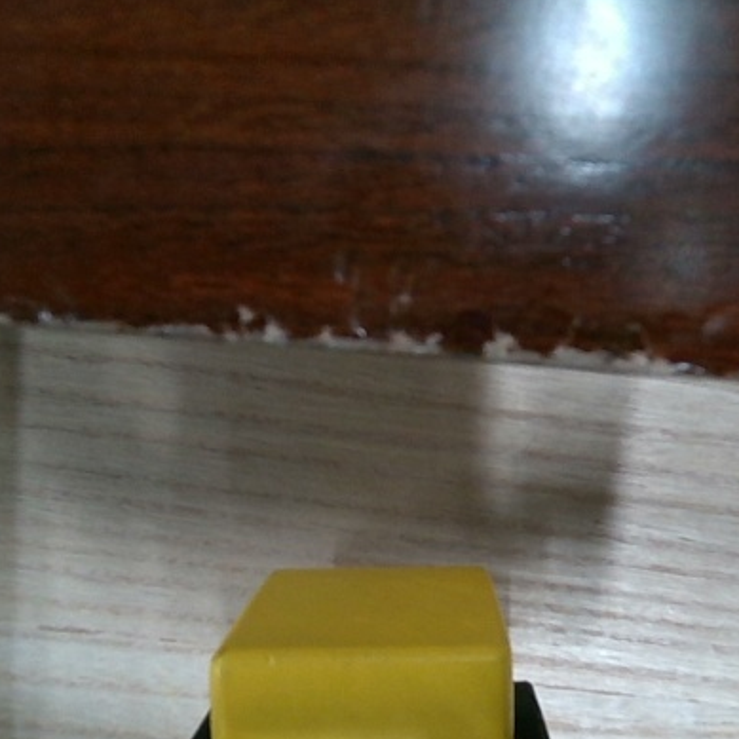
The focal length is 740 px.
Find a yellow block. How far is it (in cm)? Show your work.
Position in the image: (363, 681)
Opposite edges: (213, 736), (510, 736)
Apparent size = 510 - 213 = 297 px
Actual size ~ 4.9 cm
Distance from the camera = focal length * actual size / apparent size = 740 * 4.9 / 297 = 12.2 cm
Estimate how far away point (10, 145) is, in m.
0.078
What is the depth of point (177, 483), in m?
0.171
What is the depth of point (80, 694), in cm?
17.8
